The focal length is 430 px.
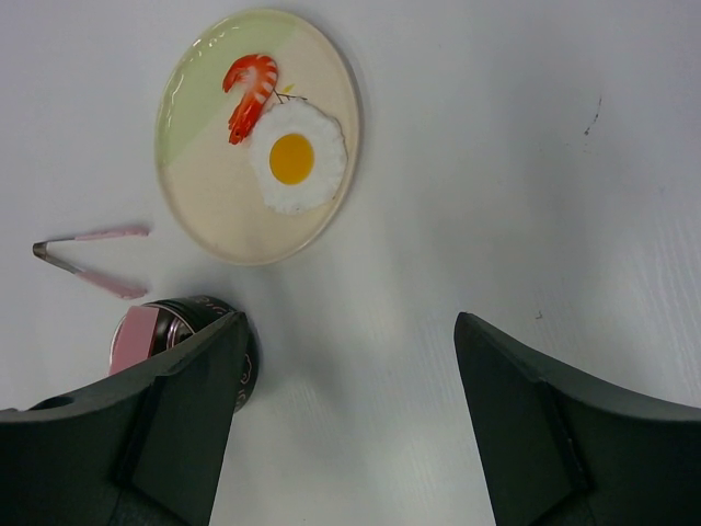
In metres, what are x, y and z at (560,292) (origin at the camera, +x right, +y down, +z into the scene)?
(0.134, 0.016, 0.278)

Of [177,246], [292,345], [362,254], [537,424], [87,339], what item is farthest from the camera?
[87,339]

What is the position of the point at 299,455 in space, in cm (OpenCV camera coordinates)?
(-4.8, 16.4, 37.4)

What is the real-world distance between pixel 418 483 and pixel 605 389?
286mm

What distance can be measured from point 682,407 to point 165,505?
10.0 centimetres

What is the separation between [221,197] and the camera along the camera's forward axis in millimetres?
380

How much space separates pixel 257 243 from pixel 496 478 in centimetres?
29.3

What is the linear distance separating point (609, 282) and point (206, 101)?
0.349 metres

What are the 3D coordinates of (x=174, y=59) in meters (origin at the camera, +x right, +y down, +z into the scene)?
(-0.170, -0.196, 0.400)

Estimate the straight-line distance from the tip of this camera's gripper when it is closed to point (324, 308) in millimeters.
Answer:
205

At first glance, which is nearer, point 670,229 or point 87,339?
point 670,229

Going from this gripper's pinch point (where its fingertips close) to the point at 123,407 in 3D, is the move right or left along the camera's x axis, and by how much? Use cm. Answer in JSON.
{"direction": "left", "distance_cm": 3.8}

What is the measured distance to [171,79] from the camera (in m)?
0.385

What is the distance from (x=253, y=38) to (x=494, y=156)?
221 mm

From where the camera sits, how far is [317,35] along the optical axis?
32.7cm

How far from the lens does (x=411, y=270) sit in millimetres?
319

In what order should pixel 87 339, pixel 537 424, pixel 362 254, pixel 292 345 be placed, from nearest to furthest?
pixel 537 424
pixel 362 254
pixel 292 345
pixel 87 339

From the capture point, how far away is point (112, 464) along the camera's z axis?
0.068 m

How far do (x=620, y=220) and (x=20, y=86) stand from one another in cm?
63.7

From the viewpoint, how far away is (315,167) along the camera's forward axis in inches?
13.06

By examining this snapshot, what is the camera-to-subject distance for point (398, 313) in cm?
32.6

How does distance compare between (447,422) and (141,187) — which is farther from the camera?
(141,187)

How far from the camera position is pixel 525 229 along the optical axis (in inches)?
11.19

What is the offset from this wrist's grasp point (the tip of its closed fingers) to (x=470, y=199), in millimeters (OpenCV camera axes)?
(82, -66, 148)

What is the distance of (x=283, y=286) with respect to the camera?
36.7cm

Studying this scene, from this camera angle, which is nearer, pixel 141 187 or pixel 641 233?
pixel 641 233

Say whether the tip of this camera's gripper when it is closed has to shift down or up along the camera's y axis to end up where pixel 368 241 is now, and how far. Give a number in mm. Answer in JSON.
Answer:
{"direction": "up", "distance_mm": 39}
